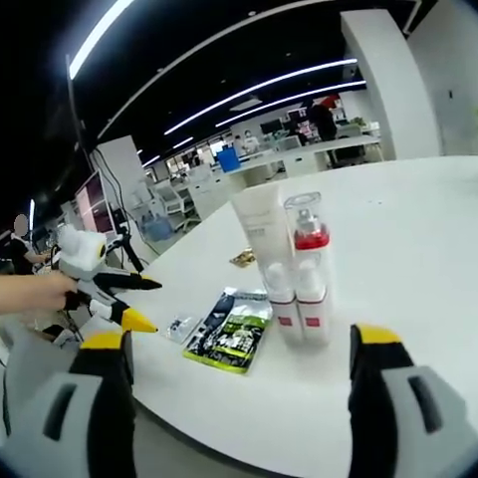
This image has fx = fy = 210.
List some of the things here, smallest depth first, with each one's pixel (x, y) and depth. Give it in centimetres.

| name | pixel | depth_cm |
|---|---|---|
| small white bottle | [312, 298] | 18.3 |
| small white bottle | [281, 294] | 19.7 |
| white squeeze tube | [261, 214] | 21.6 |
| clear plastic packet | [229, 339] | 27.6 |
| clear plastic packet | [182, 326] | 33.7 |
| computer monitor | [95, 212] | 63.8 |
| blue box | [228, 159] | 295.3 |
| office chair | [172, 201] | 362.1 |
| computer monitor | [298, 116] | 414.2 |
| computer monitor | [275, 125] | 468.7 |

